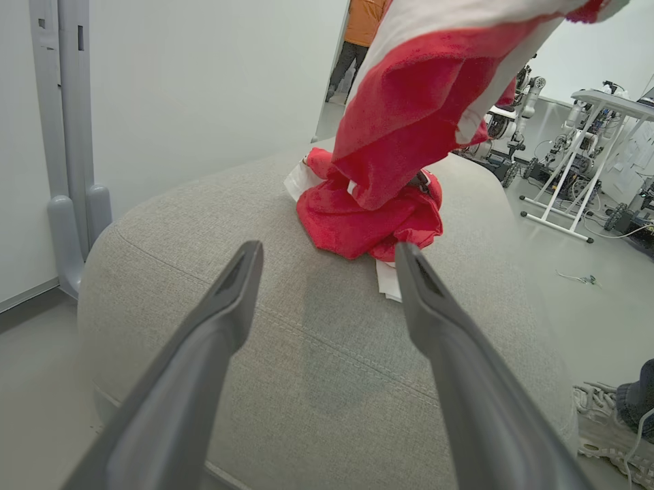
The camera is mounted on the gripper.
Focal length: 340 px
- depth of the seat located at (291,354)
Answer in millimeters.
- Roughly 291 mm
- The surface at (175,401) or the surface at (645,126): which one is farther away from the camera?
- The surface at (645,126)
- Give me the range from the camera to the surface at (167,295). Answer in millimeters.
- Roughly 318 mm
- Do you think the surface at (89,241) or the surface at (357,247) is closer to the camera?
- The surface at (357,247)
